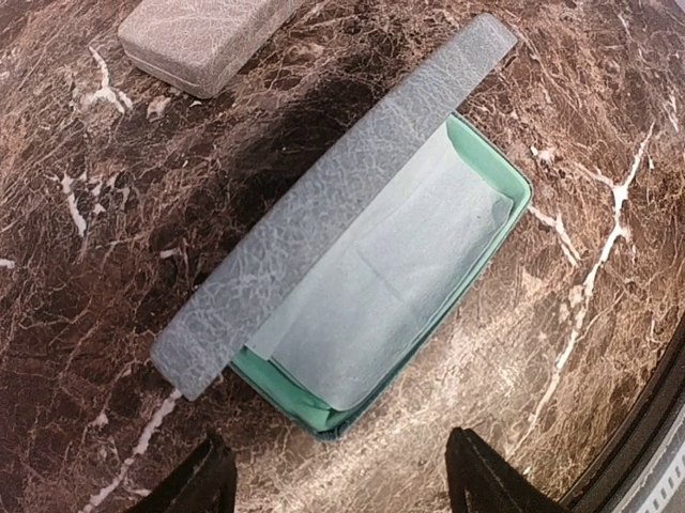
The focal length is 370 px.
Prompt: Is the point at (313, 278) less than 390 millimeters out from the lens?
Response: yes

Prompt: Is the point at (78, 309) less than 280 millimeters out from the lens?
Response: yes

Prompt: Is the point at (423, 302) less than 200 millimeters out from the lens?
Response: yes

